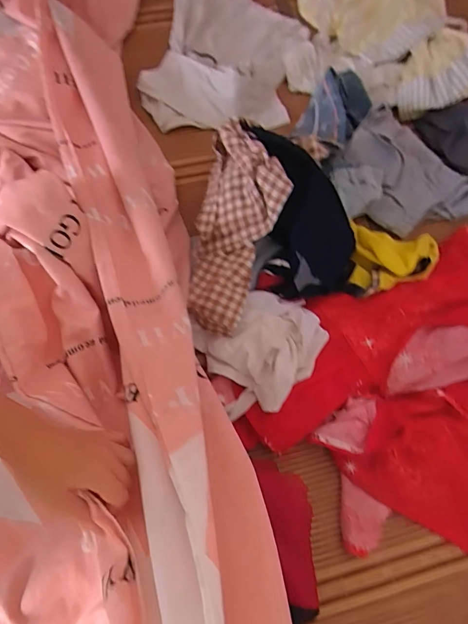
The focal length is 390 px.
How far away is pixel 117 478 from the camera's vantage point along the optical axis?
1.106ft

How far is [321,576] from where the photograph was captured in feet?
1.832

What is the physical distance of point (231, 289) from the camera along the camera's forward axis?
25.33 inches

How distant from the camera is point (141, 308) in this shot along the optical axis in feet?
1.805

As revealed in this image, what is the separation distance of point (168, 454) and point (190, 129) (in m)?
0.694

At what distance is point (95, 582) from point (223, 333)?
0.393m

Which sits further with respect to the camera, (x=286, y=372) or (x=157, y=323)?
(x=286, y=372)

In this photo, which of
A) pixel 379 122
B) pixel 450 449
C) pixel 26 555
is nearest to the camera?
pixel 26 555

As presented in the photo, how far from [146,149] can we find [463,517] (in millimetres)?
834

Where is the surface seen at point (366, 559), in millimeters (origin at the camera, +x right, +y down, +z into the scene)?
(205, 386, 573)

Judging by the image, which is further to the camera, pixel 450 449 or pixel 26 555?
pixel 450 449

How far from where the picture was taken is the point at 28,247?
0.545 metres

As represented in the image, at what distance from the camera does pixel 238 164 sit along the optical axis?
0.648 metres

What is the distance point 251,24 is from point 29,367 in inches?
32.94

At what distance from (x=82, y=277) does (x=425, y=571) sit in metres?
0.688

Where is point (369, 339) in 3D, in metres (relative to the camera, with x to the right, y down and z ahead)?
(0.216, 0.049, 0.642)

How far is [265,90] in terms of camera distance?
0.837m

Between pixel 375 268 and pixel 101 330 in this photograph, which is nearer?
pixel 101 330

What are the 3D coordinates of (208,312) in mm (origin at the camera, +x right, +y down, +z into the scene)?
(-43, 5, 634)

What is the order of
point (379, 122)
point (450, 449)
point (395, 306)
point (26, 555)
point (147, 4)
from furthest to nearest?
point (147, 4) → point (379, 122) → point (395, 306) → point (450, 449) → point (26, 555)

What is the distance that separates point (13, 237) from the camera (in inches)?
21.93

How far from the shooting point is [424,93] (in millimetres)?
850

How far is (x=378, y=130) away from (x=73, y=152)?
1.765ft
